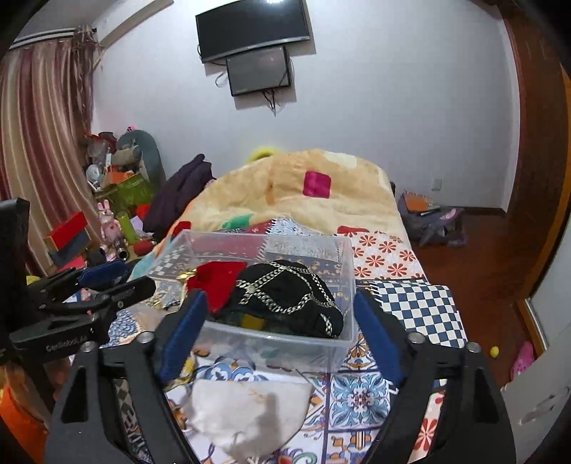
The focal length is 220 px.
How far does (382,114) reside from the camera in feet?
3.73

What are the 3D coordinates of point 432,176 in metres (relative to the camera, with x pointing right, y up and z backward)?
(1.114, 0.435, -1.278)

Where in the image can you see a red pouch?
(219,280)

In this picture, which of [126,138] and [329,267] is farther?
[126,138]

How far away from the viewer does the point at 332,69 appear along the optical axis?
1.04 meters

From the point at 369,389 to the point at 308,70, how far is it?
1483mm

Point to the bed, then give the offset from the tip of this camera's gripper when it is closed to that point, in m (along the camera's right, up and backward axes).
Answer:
[421,303], offset (0.196, -0.056, -0.120)

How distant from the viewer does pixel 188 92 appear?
4.061ft

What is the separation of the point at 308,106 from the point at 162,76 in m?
1.13

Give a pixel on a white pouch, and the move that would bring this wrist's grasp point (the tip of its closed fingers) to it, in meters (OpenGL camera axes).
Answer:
(246, 418), offset (-0.032, -0.134, -0.025)

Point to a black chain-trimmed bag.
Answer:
(285, 296)

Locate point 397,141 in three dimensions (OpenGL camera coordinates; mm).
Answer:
(783, 629, -1216)

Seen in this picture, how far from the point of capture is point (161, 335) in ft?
0.23

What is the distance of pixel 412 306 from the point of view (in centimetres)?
25.1

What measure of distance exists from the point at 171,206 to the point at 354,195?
0.66 meters

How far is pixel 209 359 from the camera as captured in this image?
0.22 m

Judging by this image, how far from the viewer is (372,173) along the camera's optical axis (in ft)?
2.22

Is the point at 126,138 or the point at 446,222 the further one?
the point at 126,138

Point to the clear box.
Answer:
(342, 257)

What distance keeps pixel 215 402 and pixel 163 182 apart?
1857mm

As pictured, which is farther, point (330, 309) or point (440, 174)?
point (440, 174)

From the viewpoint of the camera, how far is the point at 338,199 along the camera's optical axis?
2.037 feet
